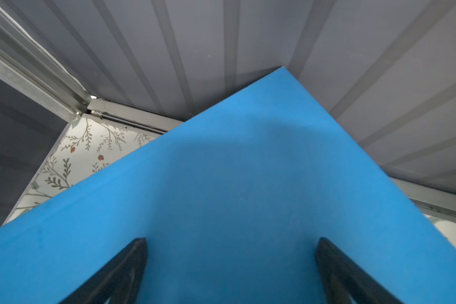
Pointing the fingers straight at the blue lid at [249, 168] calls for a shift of 1 inch to the right and 1 inch up.
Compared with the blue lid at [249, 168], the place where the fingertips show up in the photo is lower.
